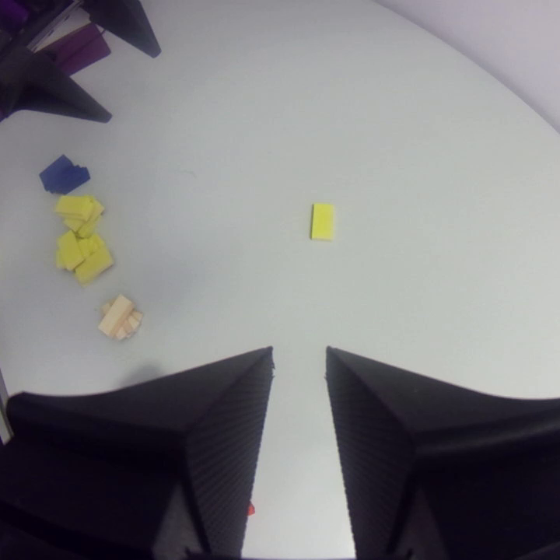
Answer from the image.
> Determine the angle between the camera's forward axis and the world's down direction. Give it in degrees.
23
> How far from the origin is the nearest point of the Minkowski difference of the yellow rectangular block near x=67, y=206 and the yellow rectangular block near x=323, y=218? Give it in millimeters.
231
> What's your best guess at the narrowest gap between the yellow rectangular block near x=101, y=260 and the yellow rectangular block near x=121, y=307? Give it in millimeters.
40
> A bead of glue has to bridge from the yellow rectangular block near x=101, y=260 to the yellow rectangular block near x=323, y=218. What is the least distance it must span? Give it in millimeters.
205
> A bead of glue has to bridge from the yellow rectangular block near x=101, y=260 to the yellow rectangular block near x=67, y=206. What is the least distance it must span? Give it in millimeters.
32
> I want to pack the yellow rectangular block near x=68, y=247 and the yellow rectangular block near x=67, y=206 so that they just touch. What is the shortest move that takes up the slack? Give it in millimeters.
16
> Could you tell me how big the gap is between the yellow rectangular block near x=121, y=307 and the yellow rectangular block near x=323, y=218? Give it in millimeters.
185
